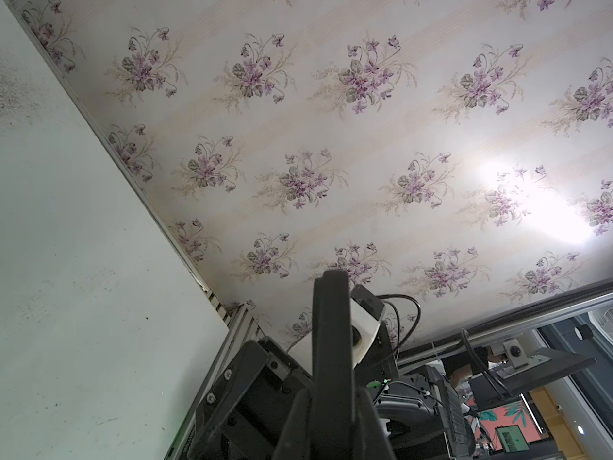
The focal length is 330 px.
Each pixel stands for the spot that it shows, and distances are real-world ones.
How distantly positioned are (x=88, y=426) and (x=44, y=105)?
18.23 inches

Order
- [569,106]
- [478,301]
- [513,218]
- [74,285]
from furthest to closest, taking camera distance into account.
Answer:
[478,301]
[513,218]
[569,106]
[74,285]

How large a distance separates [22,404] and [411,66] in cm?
72.9

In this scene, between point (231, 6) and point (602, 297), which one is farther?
point (602, 297)

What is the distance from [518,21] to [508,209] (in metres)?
0.339

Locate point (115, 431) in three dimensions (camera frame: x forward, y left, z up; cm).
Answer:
(47.9, 25.7, -25.6)

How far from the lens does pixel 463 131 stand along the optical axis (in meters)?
0.630

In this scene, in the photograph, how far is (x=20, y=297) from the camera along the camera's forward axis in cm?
43.9

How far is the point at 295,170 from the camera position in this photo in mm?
708

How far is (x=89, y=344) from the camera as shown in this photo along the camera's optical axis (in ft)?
1.613

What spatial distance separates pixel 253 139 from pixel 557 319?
2.588ft

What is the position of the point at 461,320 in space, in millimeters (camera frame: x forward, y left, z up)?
(792, -389, -210)

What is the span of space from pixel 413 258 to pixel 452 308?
165 millimetres

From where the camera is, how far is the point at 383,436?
0.073 metres

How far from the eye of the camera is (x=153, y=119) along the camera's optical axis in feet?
2.301

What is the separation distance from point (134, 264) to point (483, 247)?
713 mm

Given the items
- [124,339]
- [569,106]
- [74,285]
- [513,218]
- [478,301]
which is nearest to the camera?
[74,285]

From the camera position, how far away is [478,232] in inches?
27.74

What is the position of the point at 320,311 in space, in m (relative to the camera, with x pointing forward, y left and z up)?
(0.087, -0.004, -0.020)

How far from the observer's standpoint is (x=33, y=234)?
0.478m

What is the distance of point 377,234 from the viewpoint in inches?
29.19

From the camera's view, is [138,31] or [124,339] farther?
[138,31]

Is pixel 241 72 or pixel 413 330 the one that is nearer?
pixel 241 72
